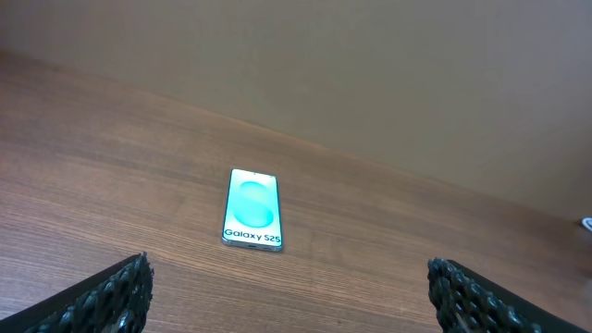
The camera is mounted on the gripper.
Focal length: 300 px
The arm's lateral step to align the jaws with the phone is 5.0cm left.
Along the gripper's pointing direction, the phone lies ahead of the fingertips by 20.2cm.
